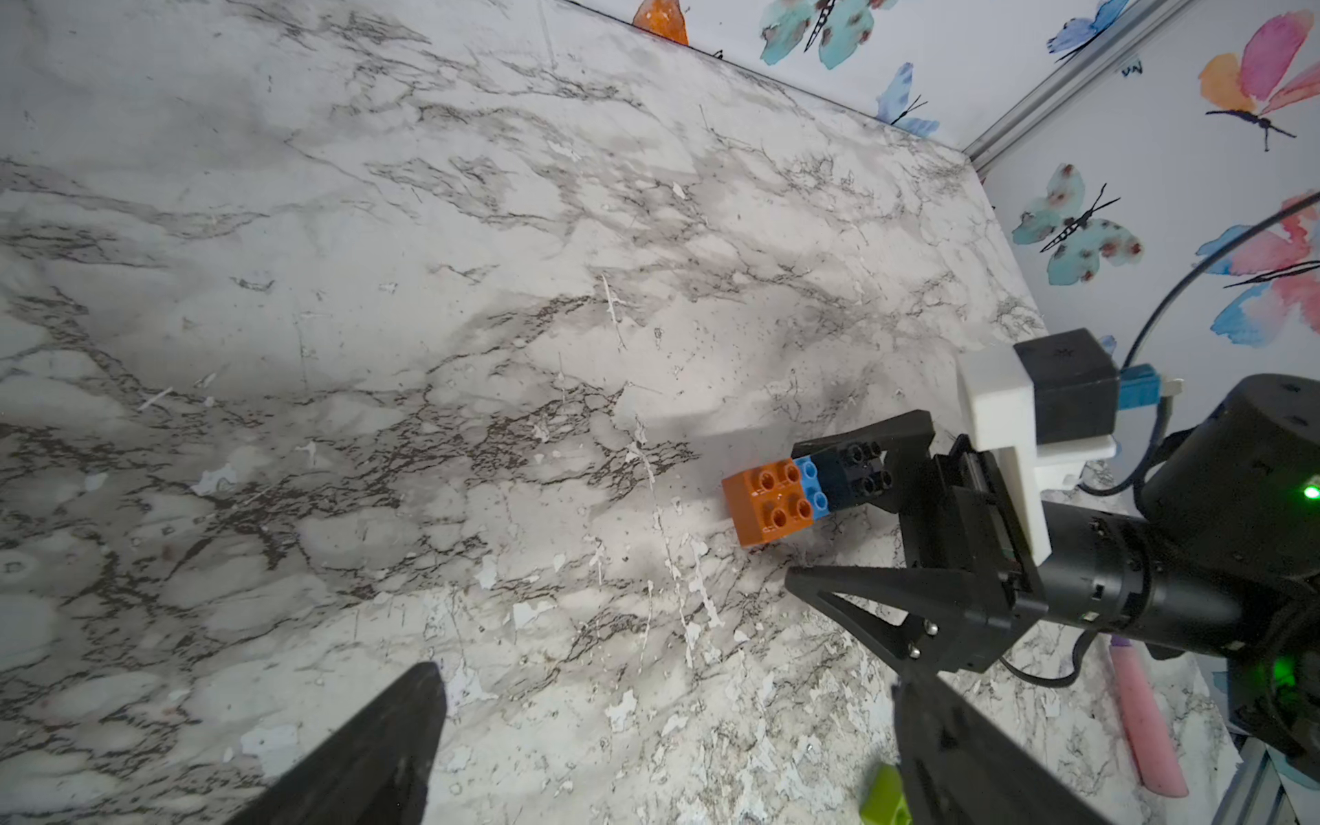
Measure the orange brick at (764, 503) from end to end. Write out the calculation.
True span ~ 3.7 cm
Edges: (731, 514), (804, 491)
Span in the image = sqrt((804 - 731)**2 + (514 - 491)**2) = 77 px
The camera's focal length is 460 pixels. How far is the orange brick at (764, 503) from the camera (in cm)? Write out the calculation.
Depth = focal length * true span / span in the image = 460 * 3.7 / 77 = 22.1 cm
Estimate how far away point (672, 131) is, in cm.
35.4
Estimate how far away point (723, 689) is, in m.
0.236
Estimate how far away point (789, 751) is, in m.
0.242
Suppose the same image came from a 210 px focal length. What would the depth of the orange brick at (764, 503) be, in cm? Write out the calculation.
Depth = focal length * true span / span in the image = 210 * 3.7 / 77 = 10.1 cm
